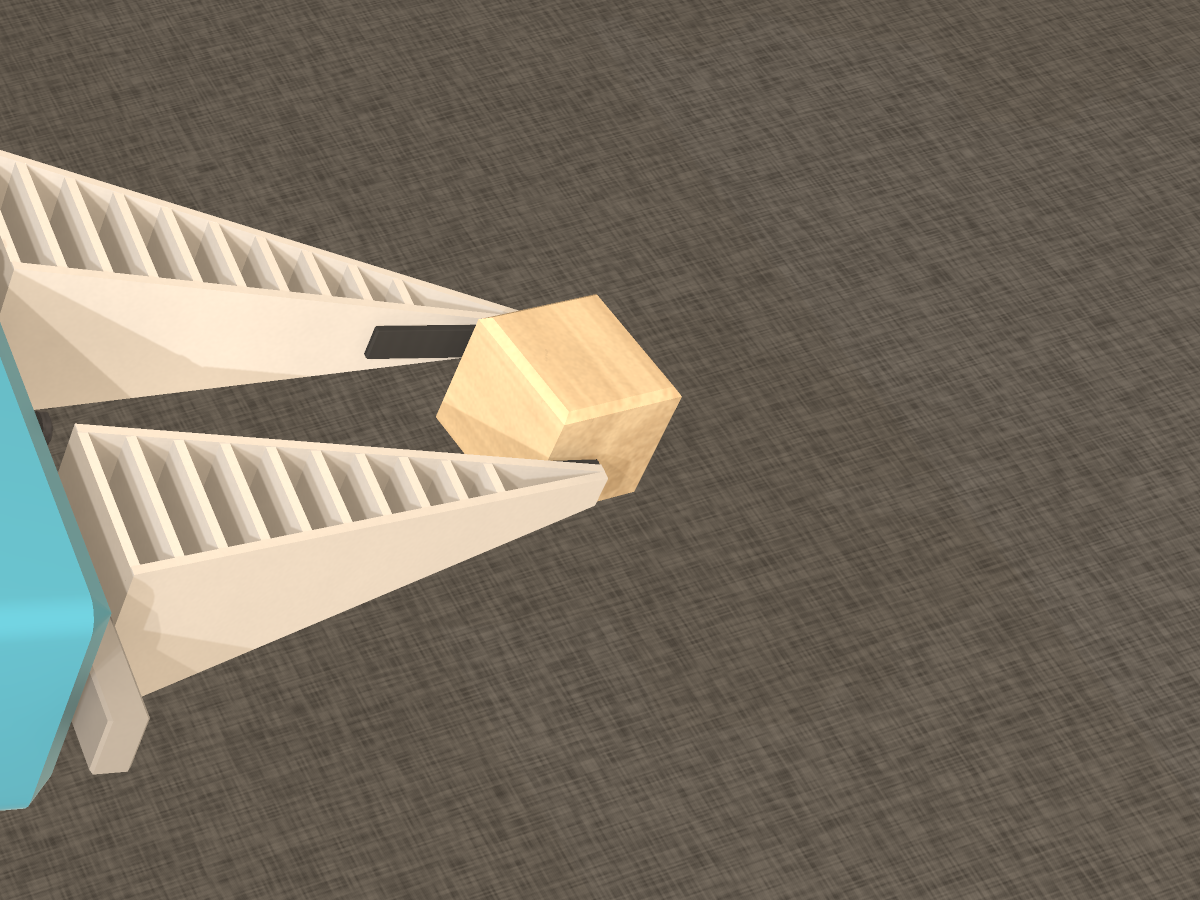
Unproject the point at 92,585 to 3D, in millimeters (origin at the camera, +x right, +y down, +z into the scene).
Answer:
(-67, 18, 444)

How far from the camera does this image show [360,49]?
1917 mm

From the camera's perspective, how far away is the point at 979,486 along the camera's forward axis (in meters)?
1.623

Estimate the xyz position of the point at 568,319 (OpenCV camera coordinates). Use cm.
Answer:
(-0.5, -2.1, 53.2)

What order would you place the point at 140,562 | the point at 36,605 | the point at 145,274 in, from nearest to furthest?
the point at 36,605 < the point at 140,562 < the point at 145,274

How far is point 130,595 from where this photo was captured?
45.7 cm

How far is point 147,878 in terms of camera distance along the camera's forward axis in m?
1.439

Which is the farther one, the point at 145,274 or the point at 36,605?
the point at 145,274

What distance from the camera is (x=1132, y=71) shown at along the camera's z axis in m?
1.888

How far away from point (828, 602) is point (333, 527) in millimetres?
1093

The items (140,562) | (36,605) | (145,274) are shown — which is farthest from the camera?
(145,274)

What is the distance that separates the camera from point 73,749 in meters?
1.498

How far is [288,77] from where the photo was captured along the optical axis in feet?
6.221

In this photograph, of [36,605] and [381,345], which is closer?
[36,605]

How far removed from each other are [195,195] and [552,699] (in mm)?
433

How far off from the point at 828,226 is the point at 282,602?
131.6cm

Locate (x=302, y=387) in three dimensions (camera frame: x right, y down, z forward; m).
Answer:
(-0.149, -0.031, 1.688)

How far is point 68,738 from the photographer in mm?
1504

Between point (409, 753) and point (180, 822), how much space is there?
0.347 feet

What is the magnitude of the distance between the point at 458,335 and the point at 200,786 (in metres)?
0.971

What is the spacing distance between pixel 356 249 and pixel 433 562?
1279 mm

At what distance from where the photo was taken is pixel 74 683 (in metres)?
0.446

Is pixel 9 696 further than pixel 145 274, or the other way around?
pixel 145 274
